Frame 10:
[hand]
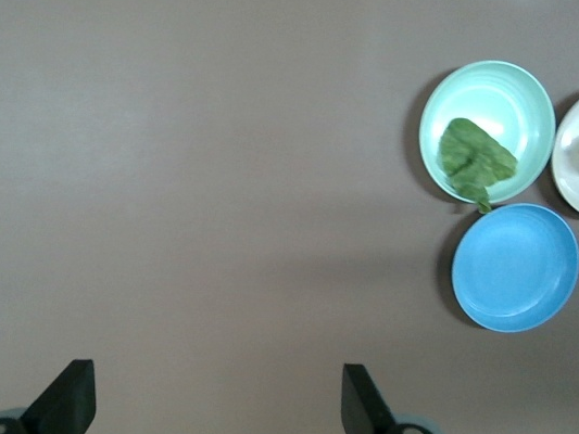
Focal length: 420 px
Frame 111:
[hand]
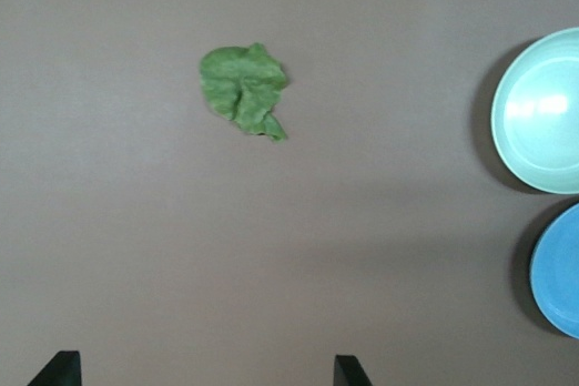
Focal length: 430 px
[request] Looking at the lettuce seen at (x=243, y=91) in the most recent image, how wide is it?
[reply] 0.102 meters
